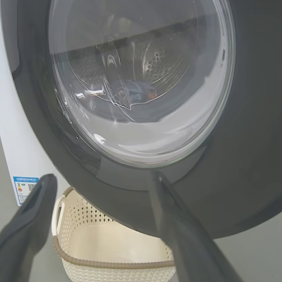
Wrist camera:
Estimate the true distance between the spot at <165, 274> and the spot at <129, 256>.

14.1 cm.

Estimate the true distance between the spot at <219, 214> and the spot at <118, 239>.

38.4 cm.

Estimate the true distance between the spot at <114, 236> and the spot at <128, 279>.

18.2 cm.

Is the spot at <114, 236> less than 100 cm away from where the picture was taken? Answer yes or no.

Yes.

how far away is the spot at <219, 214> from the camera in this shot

27.3 cm.

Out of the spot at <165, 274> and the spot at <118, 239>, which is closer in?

The spot at <165, 274>.

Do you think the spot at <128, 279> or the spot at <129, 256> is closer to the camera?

The spot at <128, 279>.

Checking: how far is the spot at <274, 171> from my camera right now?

22.6 cm.

